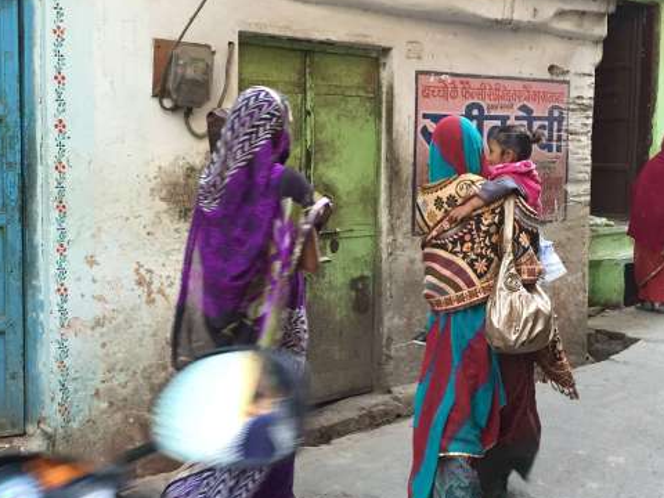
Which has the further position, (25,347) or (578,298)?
(578,298)

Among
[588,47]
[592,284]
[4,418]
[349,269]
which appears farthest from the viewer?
[592,284]

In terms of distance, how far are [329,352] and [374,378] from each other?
44cm

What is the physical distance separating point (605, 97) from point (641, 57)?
1.75 feet

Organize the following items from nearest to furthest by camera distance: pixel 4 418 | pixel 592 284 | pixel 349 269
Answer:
pixel 4 418, pixel 349 269, pixel 592 284

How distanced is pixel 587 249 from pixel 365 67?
2.62m

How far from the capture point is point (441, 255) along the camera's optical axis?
11.8 ft

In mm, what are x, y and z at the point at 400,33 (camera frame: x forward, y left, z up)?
(5574, -409, 1292)

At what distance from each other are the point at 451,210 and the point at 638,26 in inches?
267

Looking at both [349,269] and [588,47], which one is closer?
[349,269]

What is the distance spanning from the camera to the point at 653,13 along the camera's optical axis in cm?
938

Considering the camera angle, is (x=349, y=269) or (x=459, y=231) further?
(x=349, y=269)

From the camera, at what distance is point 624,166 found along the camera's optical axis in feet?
31.6

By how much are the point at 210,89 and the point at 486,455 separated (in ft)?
7.04

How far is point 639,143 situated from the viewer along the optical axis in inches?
374

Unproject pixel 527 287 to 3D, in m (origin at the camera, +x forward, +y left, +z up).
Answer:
(3.55, -0.74, -0.14)

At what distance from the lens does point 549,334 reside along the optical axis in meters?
3.51

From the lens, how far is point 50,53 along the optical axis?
3.91 meters

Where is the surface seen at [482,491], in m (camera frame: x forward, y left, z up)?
(3.77, -0.60, -0.98)

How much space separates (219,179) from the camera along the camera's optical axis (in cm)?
294

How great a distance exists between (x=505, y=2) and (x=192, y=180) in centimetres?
274

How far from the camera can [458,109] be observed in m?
6.01

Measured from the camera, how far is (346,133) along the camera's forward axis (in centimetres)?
542
